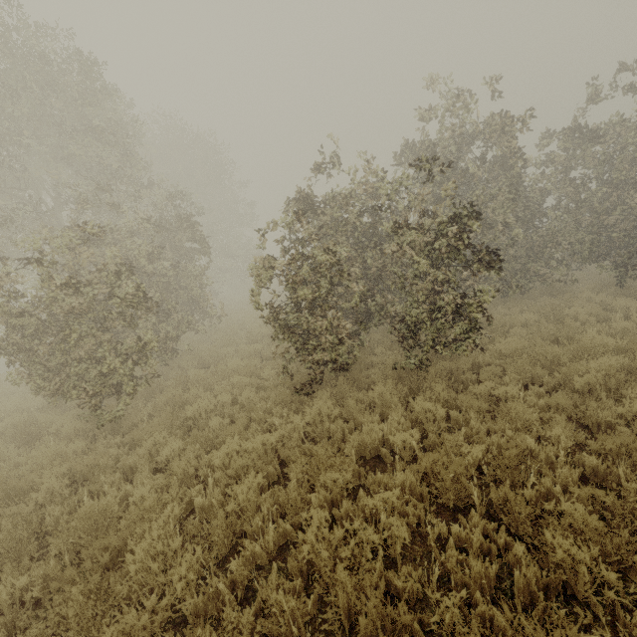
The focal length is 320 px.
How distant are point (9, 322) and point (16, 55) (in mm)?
9227

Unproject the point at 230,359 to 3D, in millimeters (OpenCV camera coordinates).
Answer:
(-2934, 1376, 10609)

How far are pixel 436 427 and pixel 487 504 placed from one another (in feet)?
4.62

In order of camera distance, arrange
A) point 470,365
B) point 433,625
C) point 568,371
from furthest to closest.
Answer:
point 470,365 > point 568,371 > point 433,625

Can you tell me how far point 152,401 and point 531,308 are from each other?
11.7 m

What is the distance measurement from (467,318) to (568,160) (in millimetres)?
9022

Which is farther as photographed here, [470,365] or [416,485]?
[470,365]

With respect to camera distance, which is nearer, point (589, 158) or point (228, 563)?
point (228, 563)

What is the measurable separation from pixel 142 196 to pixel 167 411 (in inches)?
383

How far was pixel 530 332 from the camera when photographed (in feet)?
29.8

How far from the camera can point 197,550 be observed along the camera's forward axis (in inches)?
132

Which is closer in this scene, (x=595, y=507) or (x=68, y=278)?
(x=595, y=507)

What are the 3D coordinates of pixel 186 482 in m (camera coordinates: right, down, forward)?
(-2.07, 2.57, 4.99)

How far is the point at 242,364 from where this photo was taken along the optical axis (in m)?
9.49

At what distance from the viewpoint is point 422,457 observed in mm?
4492

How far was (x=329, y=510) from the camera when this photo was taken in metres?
4.27

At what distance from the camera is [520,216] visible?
35.8 feet

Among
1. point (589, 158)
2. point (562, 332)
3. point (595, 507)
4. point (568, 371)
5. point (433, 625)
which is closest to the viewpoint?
point (433, 625)

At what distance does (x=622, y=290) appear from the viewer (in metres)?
11.1

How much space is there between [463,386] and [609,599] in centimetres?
432

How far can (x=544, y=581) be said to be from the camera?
112 inches

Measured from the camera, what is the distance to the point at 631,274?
10.2 m

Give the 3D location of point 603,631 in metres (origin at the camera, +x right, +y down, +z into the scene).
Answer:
(2.32, 2.54, 2.59)
